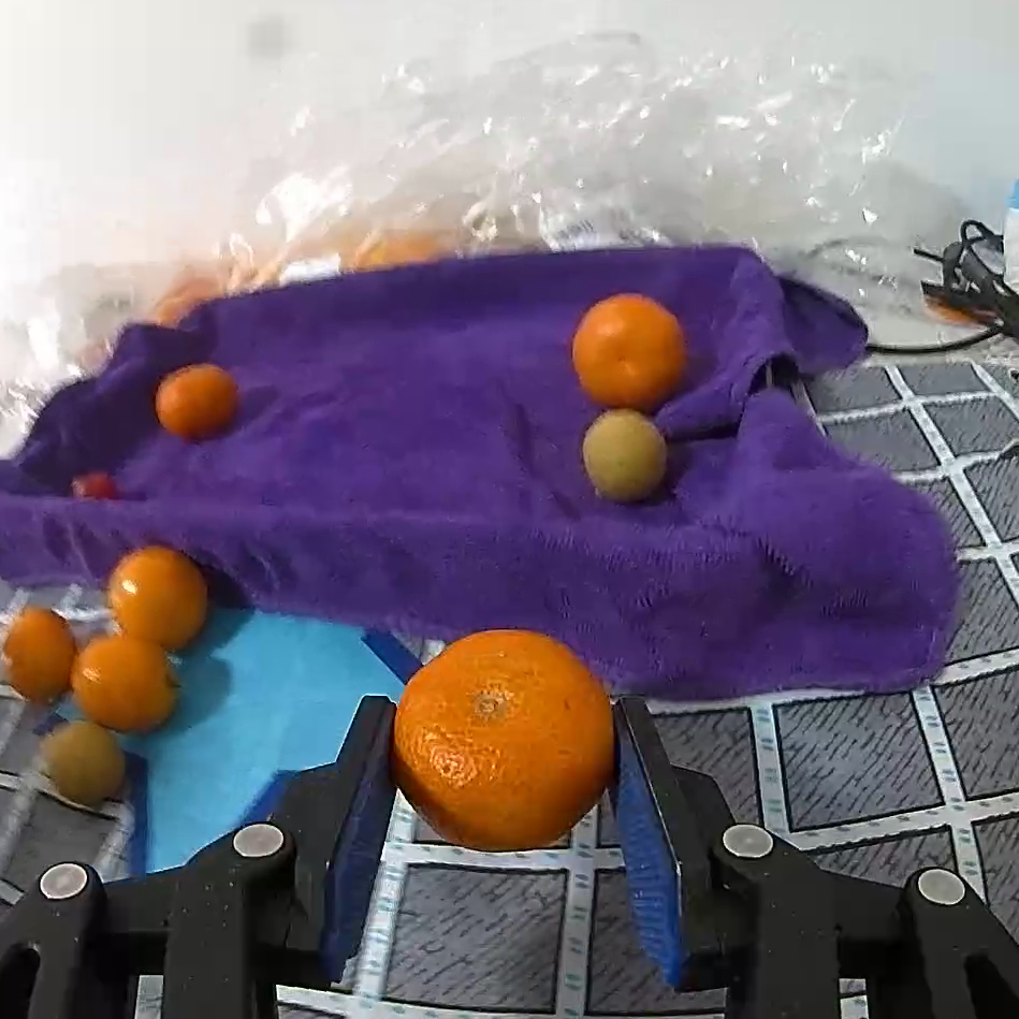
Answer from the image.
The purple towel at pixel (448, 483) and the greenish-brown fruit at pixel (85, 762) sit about 15 cm from each other.
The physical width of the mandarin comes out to 4 cm.
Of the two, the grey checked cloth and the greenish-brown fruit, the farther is the greenish-brown fruit.
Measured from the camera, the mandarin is 10 cm away.
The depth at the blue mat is 18 cm.
